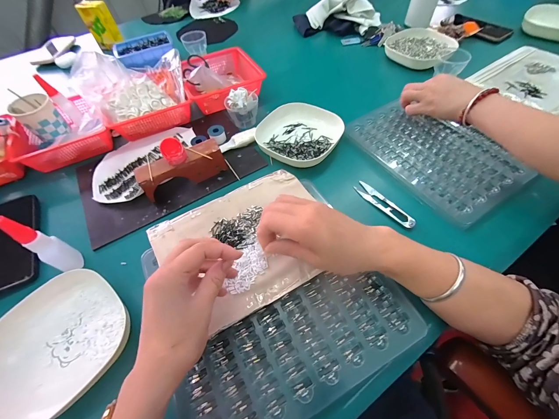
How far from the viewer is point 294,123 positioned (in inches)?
19.90

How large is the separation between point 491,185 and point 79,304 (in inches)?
23.40

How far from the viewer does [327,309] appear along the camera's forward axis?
303 mm

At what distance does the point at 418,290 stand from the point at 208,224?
272 mm

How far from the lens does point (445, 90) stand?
1.342 ft

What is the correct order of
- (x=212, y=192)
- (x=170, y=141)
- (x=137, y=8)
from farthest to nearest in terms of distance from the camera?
1. (x=137, y=8)
2. (x=212, y=192)
3. (x=170, y=141)

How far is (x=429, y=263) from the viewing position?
0.869 ft

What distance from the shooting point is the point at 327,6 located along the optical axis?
2.418 ft

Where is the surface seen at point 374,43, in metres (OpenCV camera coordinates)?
(0.249, -0.437, 0.671)

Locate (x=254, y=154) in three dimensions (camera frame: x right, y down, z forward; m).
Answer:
(-0.046, -0.101, 0.467)

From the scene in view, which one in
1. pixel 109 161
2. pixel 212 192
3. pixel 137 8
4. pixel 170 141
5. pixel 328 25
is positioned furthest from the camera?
pixel 137 8

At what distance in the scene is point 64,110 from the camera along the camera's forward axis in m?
0.486

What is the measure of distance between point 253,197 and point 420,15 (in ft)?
2.431

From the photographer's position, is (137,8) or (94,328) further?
(137,8)

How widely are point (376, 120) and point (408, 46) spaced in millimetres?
302

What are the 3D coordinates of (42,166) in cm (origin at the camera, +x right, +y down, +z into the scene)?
(-41.3, -7.5, 44.6)

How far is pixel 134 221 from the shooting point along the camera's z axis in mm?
396

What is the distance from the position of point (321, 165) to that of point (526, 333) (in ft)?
1.074

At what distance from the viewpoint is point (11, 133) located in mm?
447

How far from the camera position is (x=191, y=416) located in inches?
9.89

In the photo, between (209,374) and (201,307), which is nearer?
(201,307)

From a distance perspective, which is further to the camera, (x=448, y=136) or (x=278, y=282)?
(x=448, y=136)

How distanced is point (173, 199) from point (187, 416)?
28.9 cm
